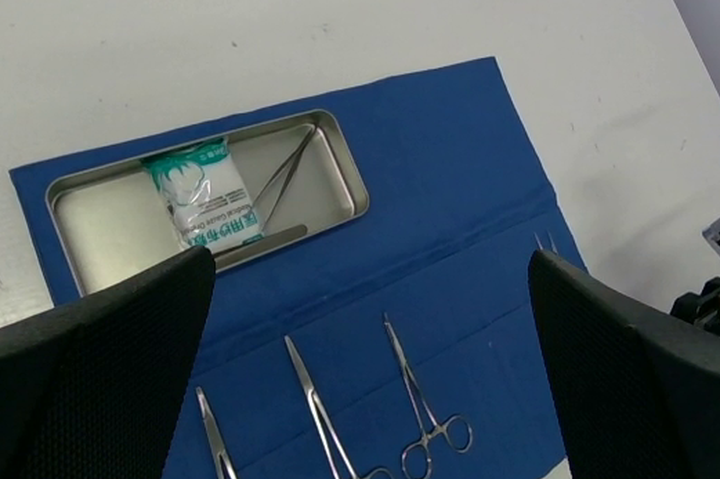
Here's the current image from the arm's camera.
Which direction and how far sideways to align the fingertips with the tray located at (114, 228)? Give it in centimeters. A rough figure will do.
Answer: 18 cm left or so.
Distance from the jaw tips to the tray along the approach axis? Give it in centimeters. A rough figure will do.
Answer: Still 12 cm.
